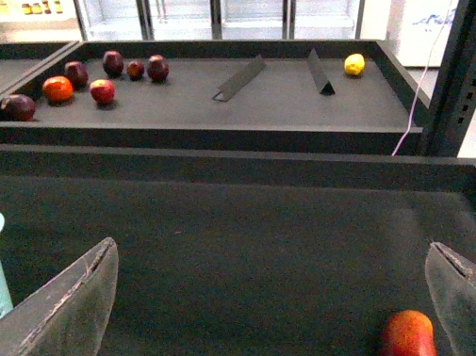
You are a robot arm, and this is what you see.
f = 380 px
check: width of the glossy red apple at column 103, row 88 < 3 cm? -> Nope.
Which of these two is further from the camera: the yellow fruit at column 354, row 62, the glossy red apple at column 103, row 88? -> The yellow fruit.
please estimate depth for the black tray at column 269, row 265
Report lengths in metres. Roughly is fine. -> Approximately 0.62 m.
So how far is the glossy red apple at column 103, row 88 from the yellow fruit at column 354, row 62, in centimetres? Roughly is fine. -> Approximately 84 cm.
